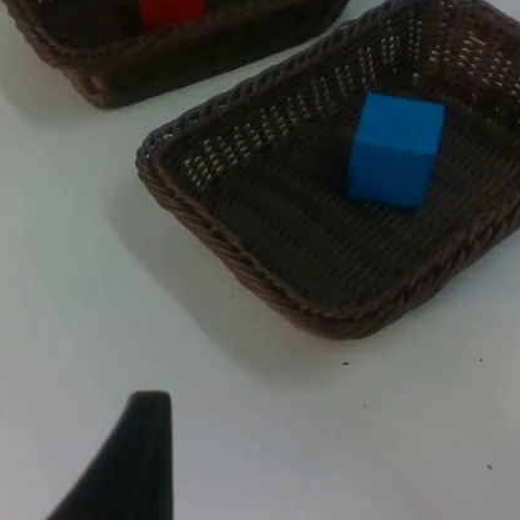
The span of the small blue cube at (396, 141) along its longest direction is 6.9 cm.
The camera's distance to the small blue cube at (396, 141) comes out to 48.0 cm.
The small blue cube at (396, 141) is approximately 4.9 cm in width.
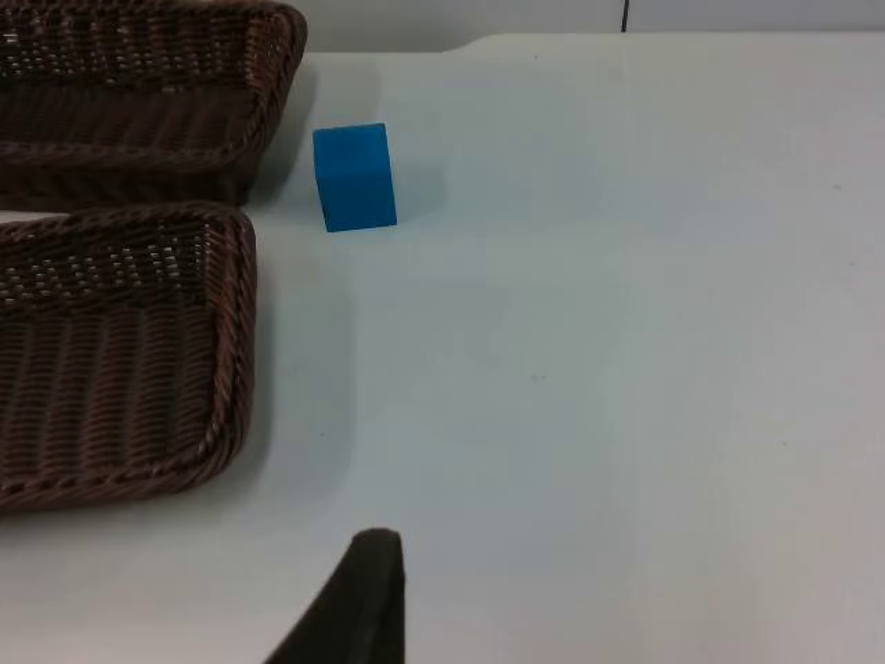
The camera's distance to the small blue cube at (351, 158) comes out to 54.5 cm.
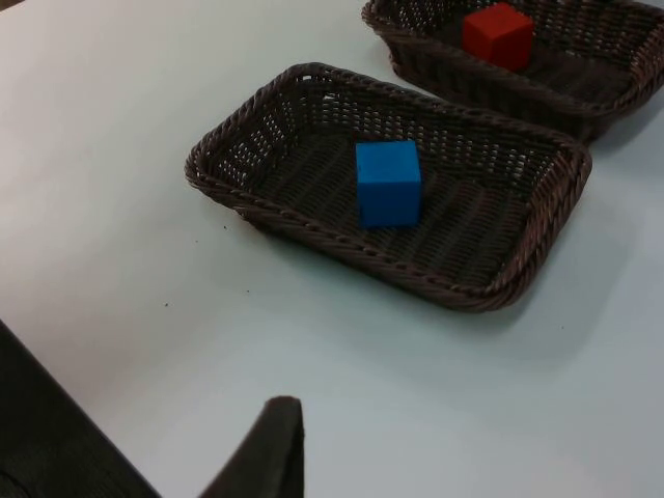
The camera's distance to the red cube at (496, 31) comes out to 61.3 cm.
